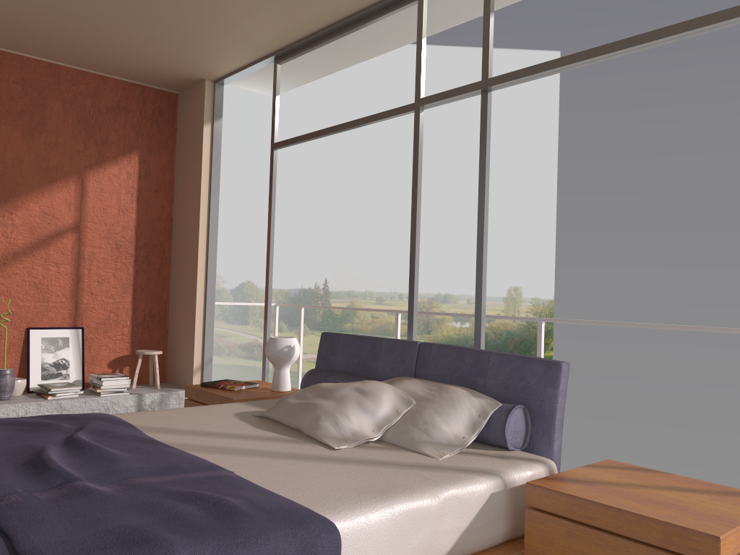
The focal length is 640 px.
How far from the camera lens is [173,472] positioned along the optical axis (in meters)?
2.07

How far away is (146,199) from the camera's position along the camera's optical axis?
6.18 m

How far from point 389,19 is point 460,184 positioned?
18863mm

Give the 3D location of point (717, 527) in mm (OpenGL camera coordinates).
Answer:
(980, -707, -1809)

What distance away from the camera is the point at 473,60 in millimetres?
23258

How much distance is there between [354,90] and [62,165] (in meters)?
18.5

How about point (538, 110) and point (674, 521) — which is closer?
point (674, 521)

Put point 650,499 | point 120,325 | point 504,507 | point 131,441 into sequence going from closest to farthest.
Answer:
point 650,499 → point 504,507 → point 131,441 → point 120,325

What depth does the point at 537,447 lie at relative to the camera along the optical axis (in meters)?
2.69

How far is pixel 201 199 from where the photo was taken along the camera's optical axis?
5.94 metres

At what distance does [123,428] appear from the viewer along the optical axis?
107 inches

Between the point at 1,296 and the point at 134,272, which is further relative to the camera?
the point at 134,272

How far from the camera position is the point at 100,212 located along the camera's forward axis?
5.90 meters

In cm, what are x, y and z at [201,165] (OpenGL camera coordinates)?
(-157, 104, -595)

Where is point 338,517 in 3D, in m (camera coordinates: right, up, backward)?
(-0.09, -0.68, -1.82)

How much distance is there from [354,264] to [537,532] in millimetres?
20821

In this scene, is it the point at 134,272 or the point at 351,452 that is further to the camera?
the point at 134,272

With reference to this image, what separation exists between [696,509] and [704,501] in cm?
10

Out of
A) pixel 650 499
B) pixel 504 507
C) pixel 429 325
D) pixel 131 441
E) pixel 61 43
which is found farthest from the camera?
pixel 429 325

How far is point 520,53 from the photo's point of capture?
76.5 feet

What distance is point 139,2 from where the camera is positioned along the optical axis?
4.42 metres

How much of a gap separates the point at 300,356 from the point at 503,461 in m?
3.87

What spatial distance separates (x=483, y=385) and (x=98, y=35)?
4.12 m
